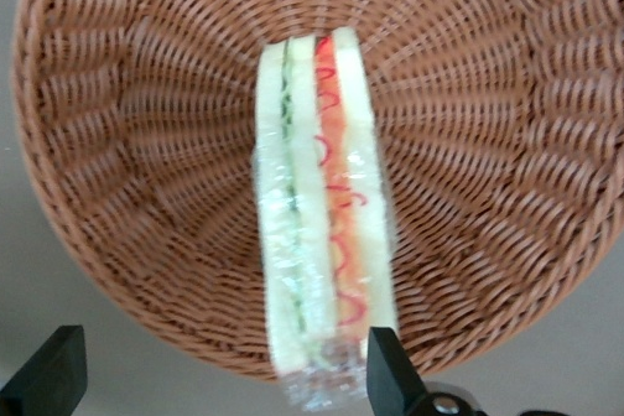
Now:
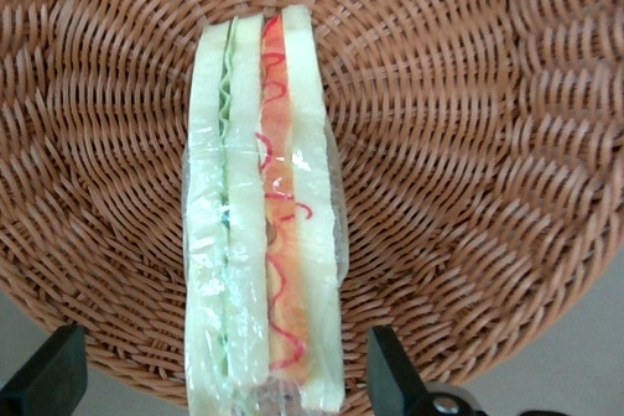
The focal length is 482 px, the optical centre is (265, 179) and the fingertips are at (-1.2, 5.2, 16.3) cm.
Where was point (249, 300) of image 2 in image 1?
[320, 270]
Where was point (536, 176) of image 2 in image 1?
[550, 170]
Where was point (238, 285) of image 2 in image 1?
[309, 259]
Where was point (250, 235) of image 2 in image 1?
[317, 219]
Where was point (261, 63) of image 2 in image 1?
[316, 76]
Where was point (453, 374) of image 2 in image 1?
[479, 343]
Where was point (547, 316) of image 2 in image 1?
[561, 290]
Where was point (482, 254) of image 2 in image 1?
[503, 238]
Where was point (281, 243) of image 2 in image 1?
[342, 225]
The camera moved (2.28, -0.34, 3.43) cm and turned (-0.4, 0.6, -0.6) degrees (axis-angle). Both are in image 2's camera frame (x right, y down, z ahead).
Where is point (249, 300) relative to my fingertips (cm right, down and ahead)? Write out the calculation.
In image 1: (320, 270)
Lens distortion: small
Without the rotation = (320, 270) rotated by (0.4, -0.6, 0.6) degrees = (314, 267)
Shift in x = 314 - 249 = 65 px
Pixels from centre = 314 - 265 = 49 px
Depth = (focal length × move right - pixels from centre × move ahead) / shift = (482 × 2.28 - 49 × 3.43) / 65 = (1098.96 - 168.07) / 65 = 930.89 / 65 = 14.3 cm
Right of the camera = (x - centre x) × depth / focal length = (249 - 265) × 14.3 / 482 = -0.5 cm
Down from the camera = (y - centre y) × depth / focal length = (300 - 179) × 14.3 / 482 = 3.6 cm
From the fingertips = (right, down, depth) - fingertips = (-0.5, 3.6, 14.3) - (-1.2, 5.2, 16.3) = (0.7, -1.6, -2.0) cm
Between the fingers? no
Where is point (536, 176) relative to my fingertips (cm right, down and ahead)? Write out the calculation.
In image 1: (550, 170)
Lens distortion: small
Without the rotation = (550, 170) rotated by (0.4, -0.6, 0.6) degrees = (543, 170)
Shift in x = 543 - 536 = 7 px, too small to triangulate
Estimated depth ≈ 20.6 cm
Right of the camera = (x - centre x) × depth / focal length = (536 - 265) × 20.6 / 482 = 11.6 cm
Down from the camera = (y - centre y) × depth / focal length = (176 - 179) × 20.6 / 482 = -0.1 cm
From the fingertips = (right, down, depth) - fingertips = (11.6, -0.1, 20.6) - (-1.2, 5.2, 16.3) = (12.8, -5.3, 4.3) cm
Between the fingers? no
